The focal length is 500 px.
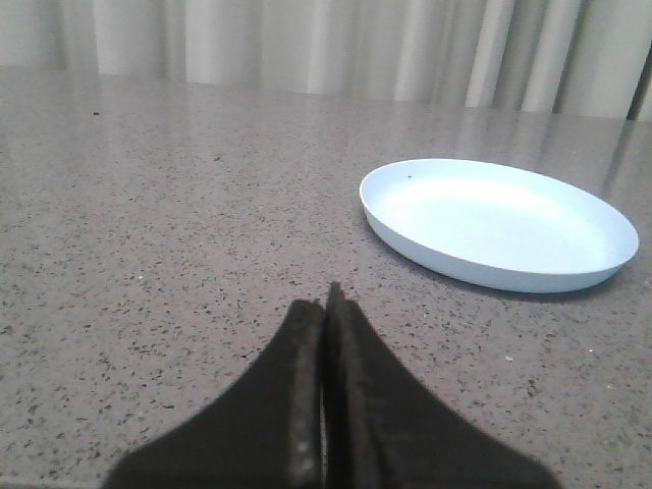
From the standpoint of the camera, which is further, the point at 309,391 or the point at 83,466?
the point at 83,466

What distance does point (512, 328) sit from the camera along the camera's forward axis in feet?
0.84

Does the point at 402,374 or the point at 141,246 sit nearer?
the point at 402,374

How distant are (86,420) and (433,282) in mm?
187

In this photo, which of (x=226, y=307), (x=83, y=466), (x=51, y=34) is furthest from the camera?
(x=51, y=34)

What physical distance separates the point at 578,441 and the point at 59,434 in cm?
19.3

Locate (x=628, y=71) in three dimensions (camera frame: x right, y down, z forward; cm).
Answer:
(43.4, -21.6, 72.5)

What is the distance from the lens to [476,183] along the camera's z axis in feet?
1.41

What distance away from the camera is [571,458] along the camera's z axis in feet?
0.61

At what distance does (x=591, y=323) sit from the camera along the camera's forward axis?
0.27 metres

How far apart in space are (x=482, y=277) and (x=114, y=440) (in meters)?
0.20

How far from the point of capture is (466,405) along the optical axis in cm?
20.6

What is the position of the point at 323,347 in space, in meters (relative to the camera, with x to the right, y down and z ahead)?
(-0.001, 0.029, 0.115)

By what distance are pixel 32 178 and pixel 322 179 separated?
0.722 feet

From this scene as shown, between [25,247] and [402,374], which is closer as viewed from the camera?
[402,374]

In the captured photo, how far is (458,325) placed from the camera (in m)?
0.26

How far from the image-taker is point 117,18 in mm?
697

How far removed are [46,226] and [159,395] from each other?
0.17 metres

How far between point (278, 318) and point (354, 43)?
0.57m

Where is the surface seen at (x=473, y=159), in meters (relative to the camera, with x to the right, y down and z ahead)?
(0.150, -0.064, 0.513)

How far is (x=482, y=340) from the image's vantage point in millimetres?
246

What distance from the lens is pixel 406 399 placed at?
77mm

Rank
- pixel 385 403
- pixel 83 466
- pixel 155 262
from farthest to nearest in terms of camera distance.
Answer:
pixel 155 262 → pixel 83 466 → pixel 385 403
